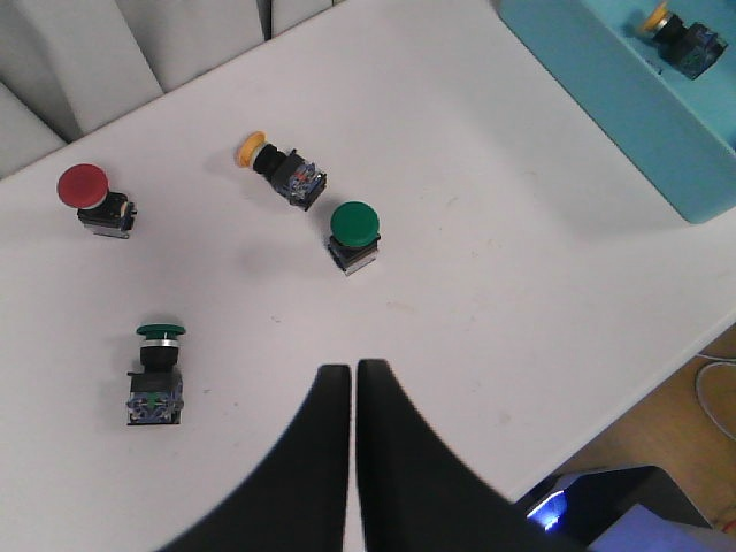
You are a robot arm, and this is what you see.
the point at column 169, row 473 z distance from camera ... 0.442 meters
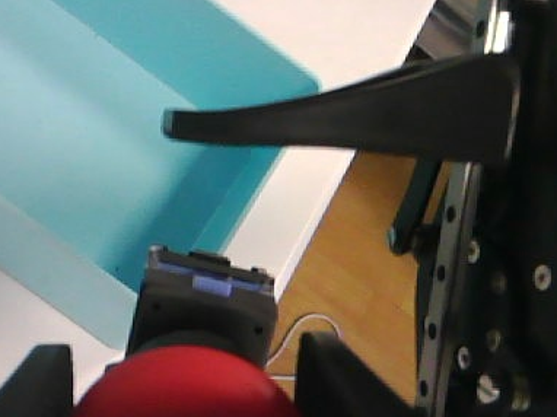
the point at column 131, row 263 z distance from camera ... 0.518 meters
